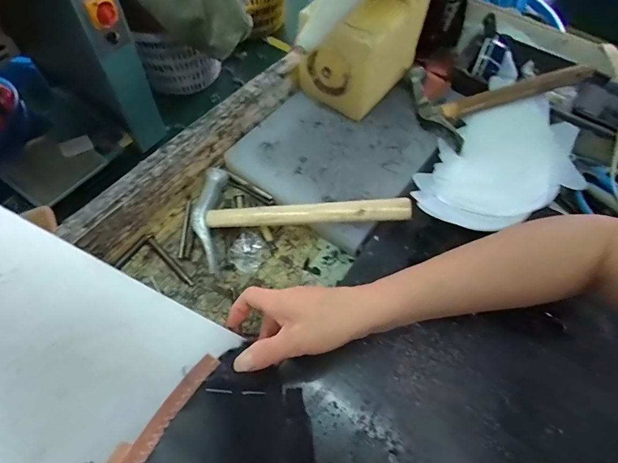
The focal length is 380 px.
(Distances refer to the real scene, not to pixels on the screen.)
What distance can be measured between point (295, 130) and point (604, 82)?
1.366ft

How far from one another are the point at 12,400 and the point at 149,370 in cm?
9.2

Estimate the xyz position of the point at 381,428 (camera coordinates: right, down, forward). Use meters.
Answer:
(0.063, 0.171, 0.333)

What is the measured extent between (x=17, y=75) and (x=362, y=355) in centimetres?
165.6

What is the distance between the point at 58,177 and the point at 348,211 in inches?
47.02

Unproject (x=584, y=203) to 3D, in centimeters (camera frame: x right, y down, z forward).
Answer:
(33.7, -3.4, 47.1)

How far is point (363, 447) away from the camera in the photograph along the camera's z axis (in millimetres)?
323

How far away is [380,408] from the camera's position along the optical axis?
1.123 ft

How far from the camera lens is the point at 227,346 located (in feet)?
1.056

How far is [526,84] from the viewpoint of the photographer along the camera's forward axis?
49.0cm

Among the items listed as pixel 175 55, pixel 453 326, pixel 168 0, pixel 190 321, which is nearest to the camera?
pixel 190 321

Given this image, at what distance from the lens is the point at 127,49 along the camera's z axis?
106.0cm

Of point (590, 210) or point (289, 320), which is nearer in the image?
point (289, 320)

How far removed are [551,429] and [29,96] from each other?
5.908 feet

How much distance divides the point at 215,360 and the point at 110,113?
3.998 feet

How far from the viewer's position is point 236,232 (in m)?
0.447

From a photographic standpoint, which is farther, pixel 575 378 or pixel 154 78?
pixel 154 78

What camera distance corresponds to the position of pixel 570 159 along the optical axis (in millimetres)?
484

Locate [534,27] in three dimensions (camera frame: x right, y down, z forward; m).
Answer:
(0.329, -0.298, 0.561)

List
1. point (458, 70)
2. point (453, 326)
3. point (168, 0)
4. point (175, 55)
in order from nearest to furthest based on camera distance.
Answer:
point (453, 326) → point (458, 70) → point (168, 0) → point (175, 55)

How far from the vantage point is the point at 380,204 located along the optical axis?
408 mm

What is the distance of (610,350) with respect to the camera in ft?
1.183

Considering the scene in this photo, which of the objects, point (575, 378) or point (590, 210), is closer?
point (575, 378)
